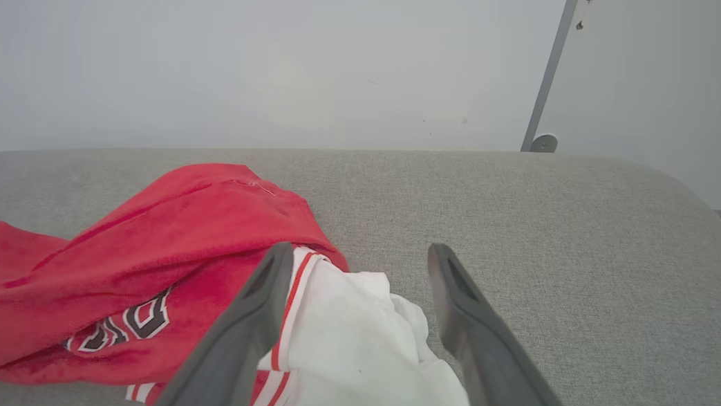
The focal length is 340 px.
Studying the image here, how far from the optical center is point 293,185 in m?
0.351

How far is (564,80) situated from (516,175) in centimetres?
31.1

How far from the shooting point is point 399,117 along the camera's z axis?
54.7 cm

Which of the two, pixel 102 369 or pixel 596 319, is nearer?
pixel 102 369

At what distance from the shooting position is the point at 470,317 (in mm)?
82

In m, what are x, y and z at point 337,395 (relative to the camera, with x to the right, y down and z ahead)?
(-0.013, 0.108, 0.194)

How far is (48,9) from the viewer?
475 mm

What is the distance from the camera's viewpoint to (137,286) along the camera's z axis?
0.675 ft

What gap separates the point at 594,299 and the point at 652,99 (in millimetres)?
512

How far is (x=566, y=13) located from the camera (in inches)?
17.82

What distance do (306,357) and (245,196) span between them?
0.377ft

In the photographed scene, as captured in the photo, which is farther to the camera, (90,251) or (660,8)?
(660,8)

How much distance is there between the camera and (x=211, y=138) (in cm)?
60.4

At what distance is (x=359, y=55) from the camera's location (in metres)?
0.489

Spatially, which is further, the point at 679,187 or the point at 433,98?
the point at 433,98

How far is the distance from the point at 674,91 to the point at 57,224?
0.868m

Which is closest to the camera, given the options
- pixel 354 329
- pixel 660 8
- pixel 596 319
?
pixel 354 329

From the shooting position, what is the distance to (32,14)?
18.99 inches

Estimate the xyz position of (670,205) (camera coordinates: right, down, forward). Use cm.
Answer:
(29.9, 0.3, 32.8)

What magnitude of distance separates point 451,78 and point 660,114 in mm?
393

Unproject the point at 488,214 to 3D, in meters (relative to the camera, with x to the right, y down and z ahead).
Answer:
(0.115, 0.011, 0.311)

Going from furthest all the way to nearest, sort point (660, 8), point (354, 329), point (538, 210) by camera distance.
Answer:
1. point (660, 8)
2. point (538, 210)
3. point (354, 329)

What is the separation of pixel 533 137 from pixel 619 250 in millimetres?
352
